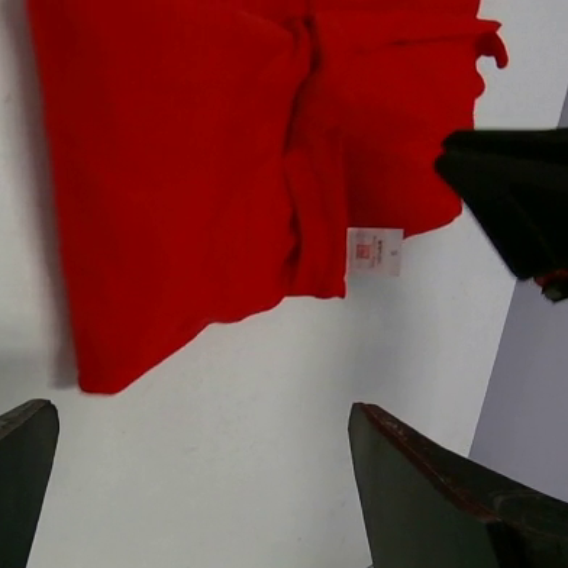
Depth-wise, along the approach, the cloth at (226,132) lies in front of the fingers by 5 in.
